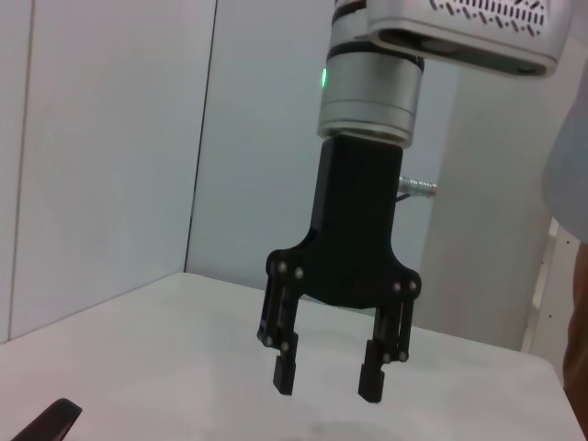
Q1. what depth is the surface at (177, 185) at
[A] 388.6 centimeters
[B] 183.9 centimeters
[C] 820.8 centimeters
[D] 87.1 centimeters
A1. D

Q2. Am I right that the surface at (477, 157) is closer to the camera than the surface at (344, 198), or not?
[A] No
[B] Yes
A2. A

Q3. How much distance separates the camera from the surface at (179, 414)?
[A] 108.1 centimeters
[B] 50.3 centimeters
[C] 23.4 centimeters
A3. B

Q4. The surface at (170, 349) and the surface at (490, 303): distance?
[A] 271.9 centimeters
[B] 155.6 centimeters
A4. B

